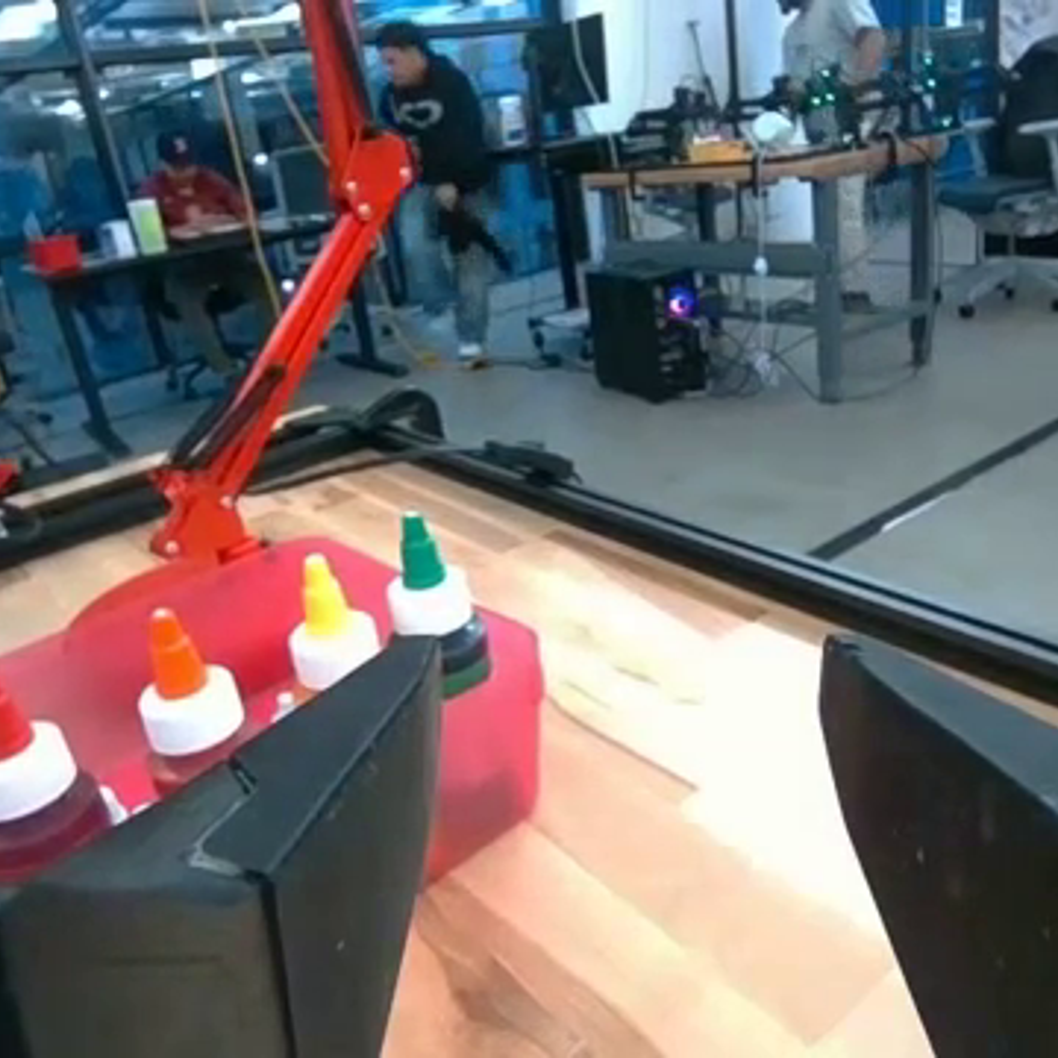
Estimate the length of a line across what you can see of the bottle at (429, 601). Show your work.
Physical span ≈ 5.7 cm
Edge pixels: (403, 533), (464, 692)
Span in pixels = √((464 - 403)² + (692 - 533)²) = 170 px
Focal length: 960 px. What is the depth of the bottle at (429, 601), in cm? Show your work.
Distance from the camera = focal length · physical span / span in pixels = 960 · 5.7 / 170 = 32.2 cm
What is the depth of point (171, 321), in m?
3.683
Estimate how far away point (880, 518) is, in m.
2.385
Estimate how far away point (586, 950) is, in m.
0.296
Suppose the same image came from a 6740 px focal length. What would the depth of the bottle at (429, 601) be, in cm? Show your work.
Distance from the camera = focal length · physical span / span in pixels = 6740 · 5.7 / 170 = 226.0 cm
